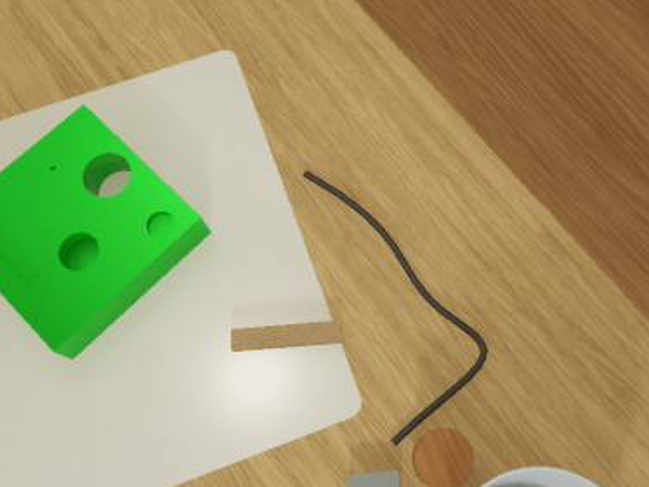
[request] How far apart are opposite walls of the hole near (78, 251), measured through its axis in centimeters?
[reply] 3.2 centimetres
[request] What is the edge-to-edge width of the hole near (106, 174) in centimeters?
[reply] 3.9 centimetres
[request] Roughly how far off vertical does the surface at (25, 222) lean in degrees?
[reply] 90°
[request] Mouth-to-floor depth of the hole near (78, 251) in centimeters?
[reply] 2.0 centimetres
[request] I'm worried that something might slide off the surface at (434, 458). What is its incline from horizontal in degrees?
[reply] 0°
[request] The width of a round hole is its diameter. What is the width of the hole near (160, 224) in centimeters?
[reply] 2.2 centimetres
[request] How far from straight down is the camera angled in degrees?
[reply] 19°
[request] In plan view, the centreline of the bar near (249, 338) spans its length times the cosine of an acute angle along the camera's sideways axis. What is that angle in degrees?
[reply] 3°
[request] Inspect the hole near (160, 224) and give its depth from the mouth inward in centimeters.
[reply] 0.8 centimetres
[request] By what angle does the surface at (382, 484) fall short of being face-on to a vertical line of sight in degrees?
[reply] 0°
